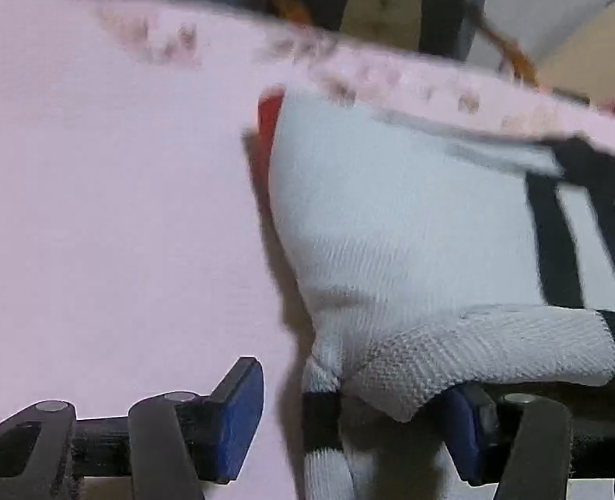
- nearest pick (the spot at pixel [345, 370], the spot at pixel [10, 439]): the spot at pixel [10, 439]
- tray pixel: can't see any tray
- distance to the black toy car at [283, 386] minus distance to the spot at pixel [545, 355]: no black toy car in view
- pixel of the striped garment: [428, 255]
